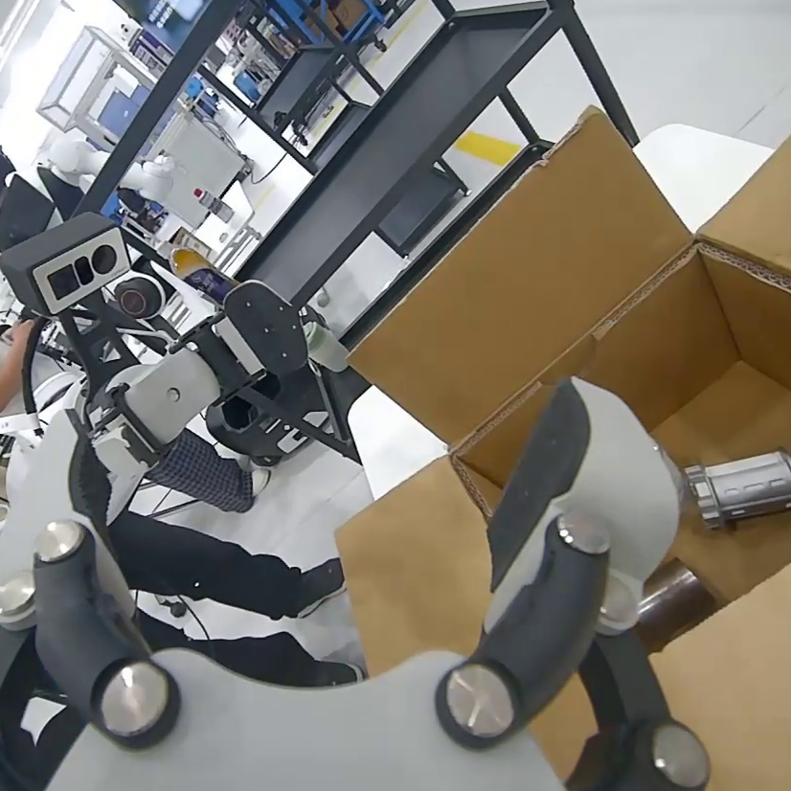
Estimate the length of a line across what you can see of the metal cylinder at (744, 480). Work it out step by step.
Physical size ≈ 3.8 cm
Edges: (739, 460), (753, 516)
Size in the image = √((753 − 739)² + (516 − 460)²) = 58 px
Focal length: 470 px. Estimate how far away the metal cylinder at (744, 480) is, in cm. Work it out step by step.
Distance from the camera = focal length × physical size / size in the image = 470 × 3.8 / 58 = 30.8 cm
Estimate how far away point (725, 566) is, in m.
0.33
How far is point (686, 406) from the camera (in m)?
0.40
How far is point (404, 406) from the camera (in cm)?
35.4
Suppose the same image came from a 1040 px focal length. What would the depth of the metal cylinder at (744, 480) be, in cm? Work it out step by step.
Distance from the camera = focal length × physical size / size in the image = 1040 × 3.8 / 58 = 68.1 cm
